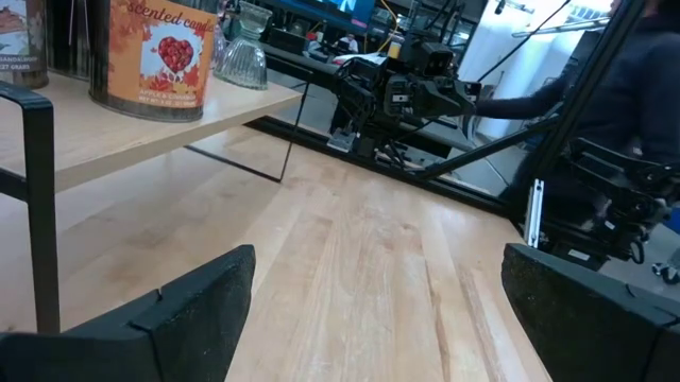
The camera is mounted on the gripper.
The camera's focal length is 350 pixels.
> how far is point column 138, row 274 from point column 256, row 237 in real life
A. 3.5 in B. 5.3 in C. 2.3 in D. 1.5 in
B. 5.3 in
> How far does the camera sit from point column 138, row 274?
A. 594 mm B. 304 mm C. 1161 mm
B. 304 mm
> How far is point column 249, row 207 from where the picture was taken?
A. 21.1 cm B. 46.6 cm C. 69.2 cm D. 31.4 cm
B. 46.6 cm
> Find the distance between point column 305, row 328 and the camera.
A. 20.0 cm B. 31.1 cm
B. 31.1 cm
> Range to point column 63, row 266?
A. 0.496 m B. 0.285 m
B. 0.285 m
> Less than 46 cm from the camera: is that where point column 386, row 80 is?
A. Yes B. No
B. No
